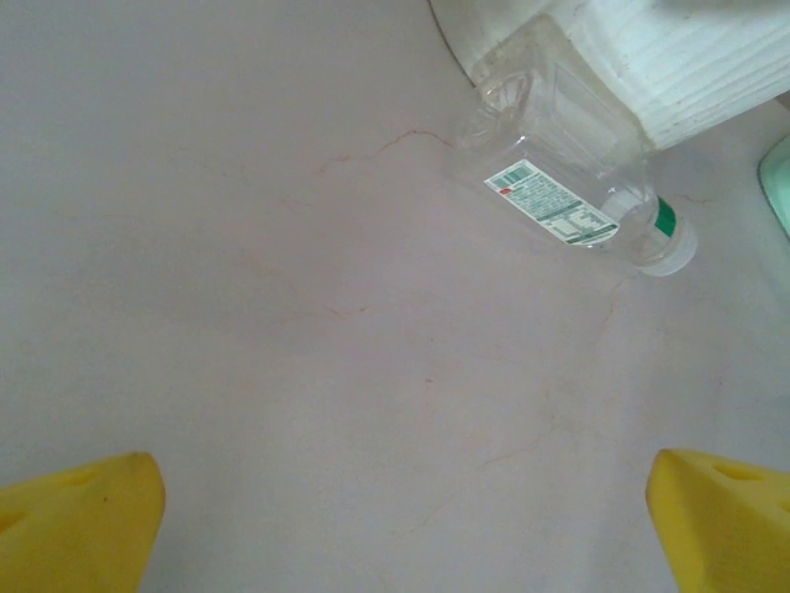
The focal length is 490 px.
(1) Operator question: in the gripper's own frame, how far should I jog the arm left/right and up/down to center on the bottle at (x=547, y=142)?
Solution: right 6.5 cm; up 4.0 cm
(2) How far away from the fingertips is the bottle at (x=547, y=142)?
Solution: approx. 17.4 cm
